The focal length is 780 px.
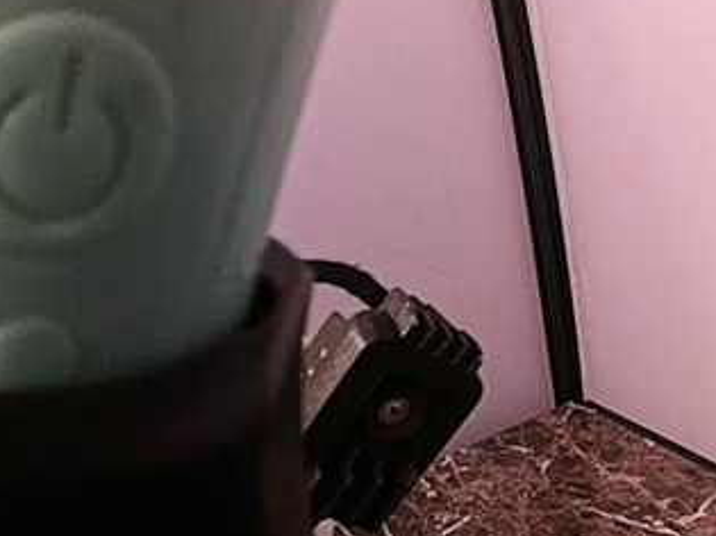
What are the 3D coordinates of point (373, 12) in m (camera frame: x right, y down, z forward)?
(0.015, -0.281, 0.825)

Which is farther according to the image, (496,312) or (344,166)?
(496,312)

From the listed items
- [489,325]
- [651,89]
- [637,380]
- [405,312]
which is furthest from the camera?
[489,325]

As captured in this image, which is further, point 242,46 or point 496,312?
point 496,312

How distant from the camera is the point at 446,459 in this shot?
0.877 metres

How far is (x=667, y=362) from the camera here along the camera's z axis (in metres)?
0.805

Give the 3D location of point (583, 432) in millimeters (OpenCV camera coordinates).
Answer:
(262, 189, 865)

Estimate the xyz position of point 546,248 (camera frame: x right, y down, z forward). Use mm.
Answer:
(233, -26, 949)

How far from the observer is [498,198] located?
0.927 m

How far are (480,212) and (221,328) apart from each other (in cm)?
88.1

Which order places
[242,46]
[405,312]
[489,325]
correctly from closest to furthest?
1. [242,46]
2. [405,312]
3. [489,325]

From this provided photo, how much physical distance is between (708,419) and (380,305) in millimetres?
705

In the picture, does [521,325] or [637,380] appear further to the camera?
[521,325]

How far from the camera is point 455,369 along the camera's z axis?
0.593ft

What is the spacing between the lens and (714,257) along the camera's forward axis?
2.286 ft

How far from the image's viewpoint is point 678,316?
0.769 metres

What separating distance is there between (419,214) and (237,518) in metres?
0.840

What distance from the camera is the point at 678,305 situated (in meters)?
0.767

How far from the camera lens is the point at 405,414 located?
181mm

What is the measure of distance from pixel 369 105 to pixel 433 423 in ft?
2.268

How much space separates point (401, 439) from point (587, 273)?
772 mm

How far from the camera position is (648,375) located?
33.30 inches

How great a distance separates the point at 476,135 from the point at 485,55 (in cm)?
9.6
